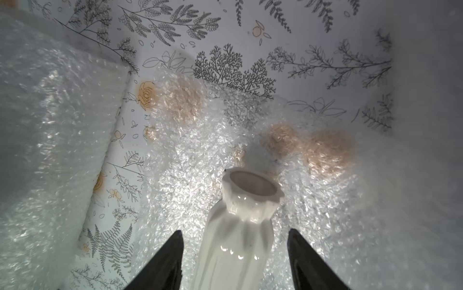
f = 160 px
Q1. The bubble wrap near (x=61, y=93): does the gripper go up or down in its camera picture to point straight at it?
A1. Up, in the image.

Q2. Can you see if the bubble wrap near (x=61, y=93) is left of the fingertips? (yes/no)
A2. Yes

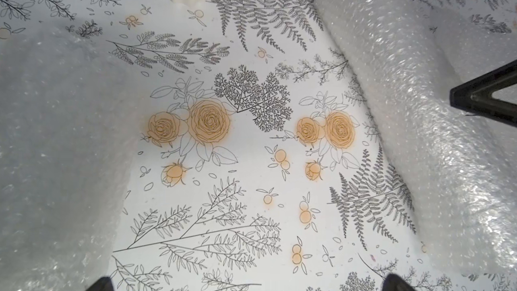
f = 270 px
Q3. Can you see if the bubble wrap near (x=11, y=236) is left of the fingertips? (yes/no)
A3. Yes

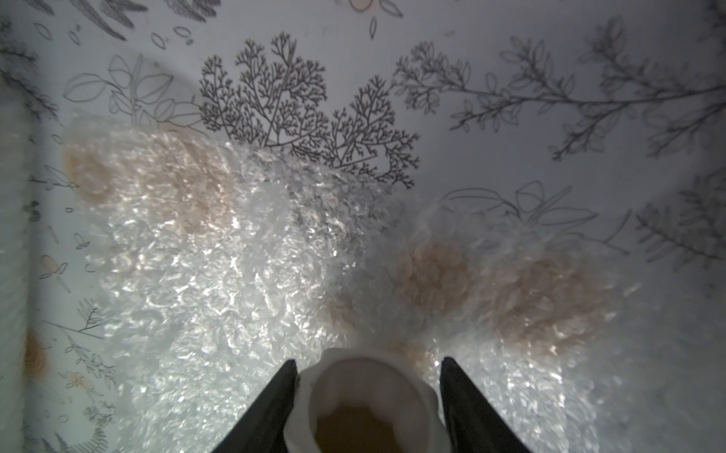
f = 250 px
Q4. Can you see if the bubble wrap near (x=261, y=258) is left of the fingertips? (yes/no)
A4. Yes

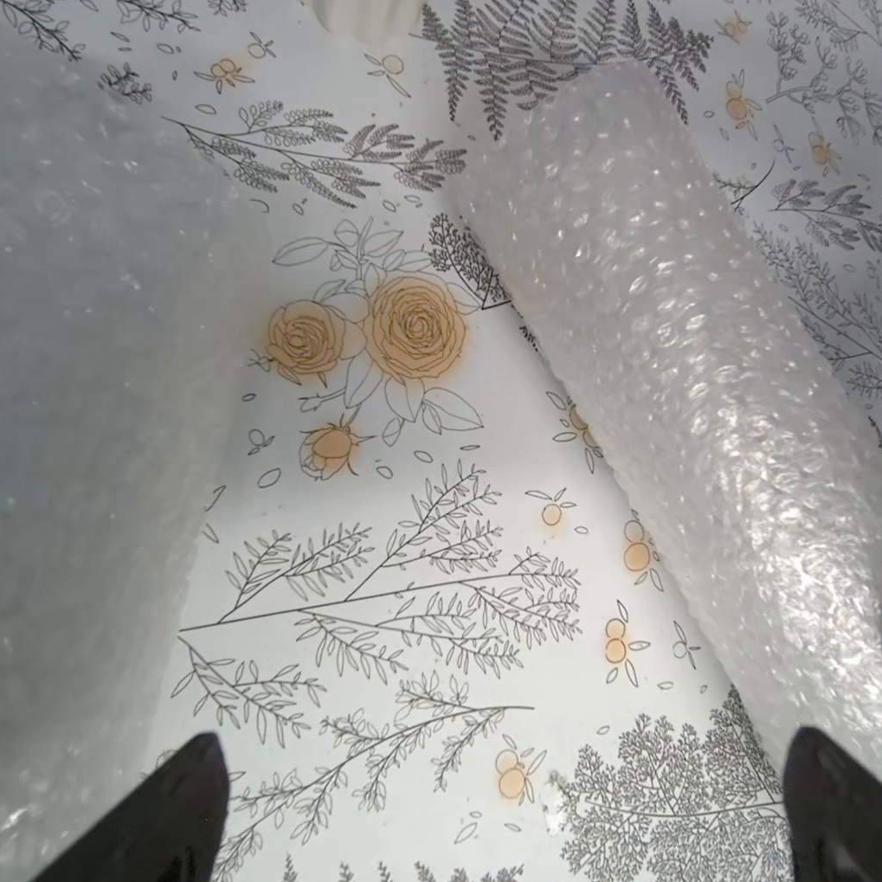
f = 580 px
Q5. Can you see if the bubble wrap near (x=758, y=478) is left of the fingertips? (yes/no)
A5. No

